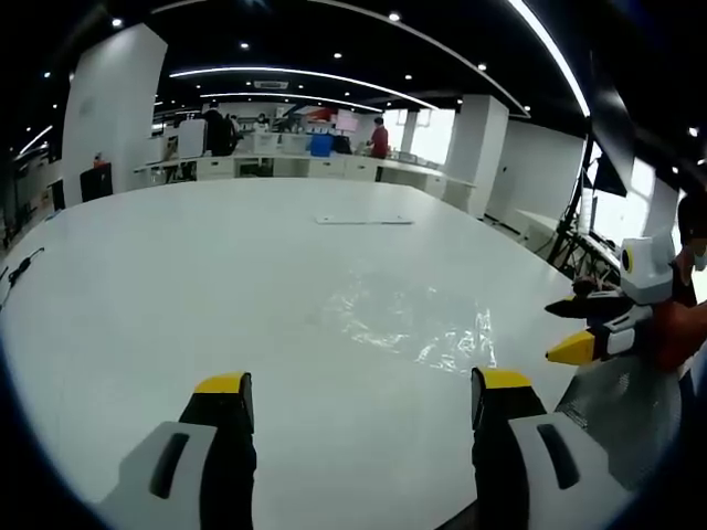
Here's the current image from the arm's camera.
Seen from the camera, of the spot at column 366, row 347 and the spot at column 206, row 138 the further one is the spot at column 206, row 138.
The spot at column 313, row 388 has a depth from the camera of 8.0 inches.
The spot at column 286, row 266 sits 14.9 inches from the camera.
The distance from the camera to the spot at column 299, row 99 is 188.5 inches.
In this photo, of the spot at column 446, row 167 and the spot at column 500, row 279, the one closer to the camera is the spot at column 500, row 279.
The spot at column 299, row 99 lies at a distance from the spot at column 366, row 347 of about 255.8 inches.
